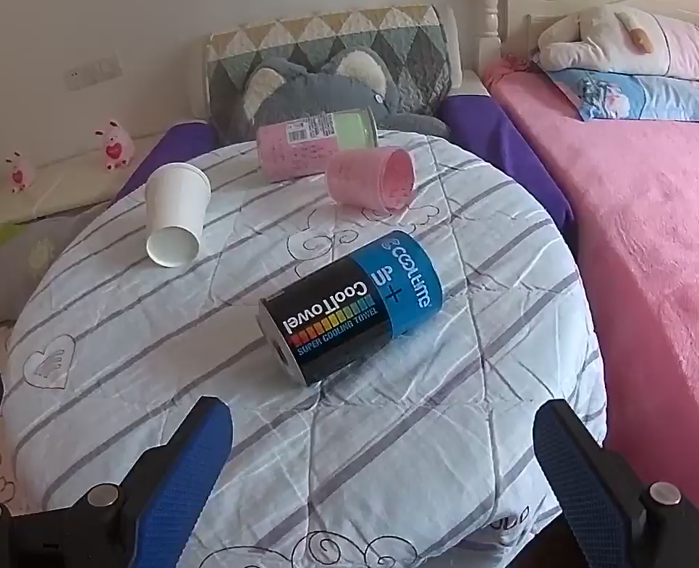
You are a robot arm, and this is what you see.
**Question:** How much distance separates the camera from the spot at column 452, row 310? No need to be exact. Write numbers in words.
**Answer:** thirteen inches

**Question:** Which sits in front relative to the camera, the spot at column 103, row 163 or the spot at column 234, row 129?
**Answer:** the spot at column 234, row 129

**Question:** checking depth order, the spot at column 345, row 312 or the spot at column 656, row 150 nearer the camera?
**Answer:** the spot at column 345, row 312

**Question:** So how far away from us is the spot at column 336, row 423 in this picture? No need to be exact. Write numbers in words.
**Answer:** ten inches

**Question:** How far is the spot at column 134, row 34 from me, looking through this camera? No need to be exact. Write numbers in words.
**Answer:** forty-seven inches

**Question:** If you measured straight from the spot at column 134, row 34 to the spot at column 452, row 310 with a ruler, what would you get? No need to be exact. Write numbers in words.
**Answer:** fifty-seven inches

